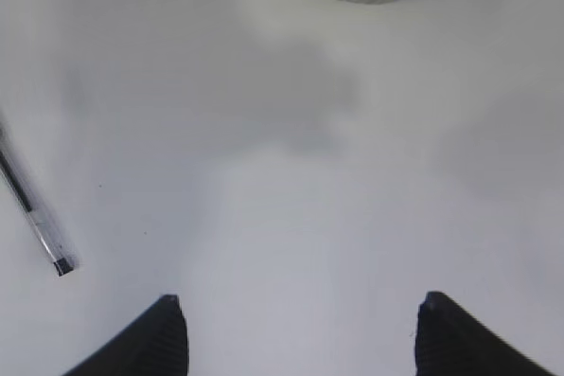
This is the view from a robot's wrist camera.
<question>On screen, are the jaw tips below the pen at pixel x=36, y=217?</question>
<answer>Yes.</answer>
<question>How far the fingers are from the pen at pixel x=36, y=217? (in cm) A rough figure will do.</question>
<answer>21 centimetres.</answer>
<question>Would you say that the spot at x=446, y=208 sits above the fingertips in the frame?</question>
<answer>Yes.</answer>
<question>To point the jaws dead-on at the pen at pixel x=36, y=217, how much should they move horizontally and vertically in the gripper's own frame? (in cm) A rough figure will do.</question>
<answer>Left: 15 centimetres, then down: 4 centimetres.</answer>
